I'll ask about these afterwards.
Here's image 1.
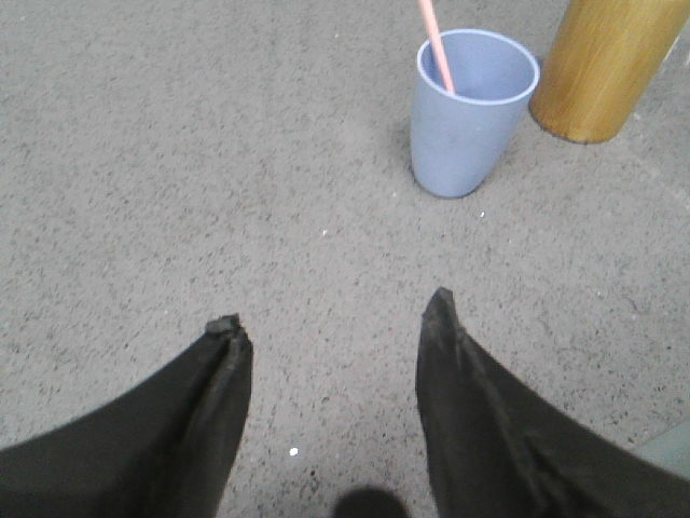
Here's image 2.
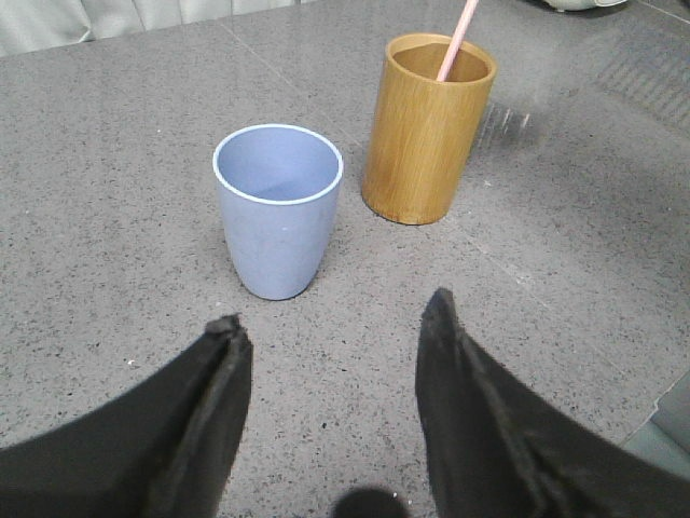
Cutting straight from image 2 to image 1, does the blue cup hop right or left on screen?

Right.

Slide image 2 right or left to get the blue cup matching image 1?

Right.

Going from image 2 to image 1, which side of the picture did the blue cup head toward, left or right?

Right.

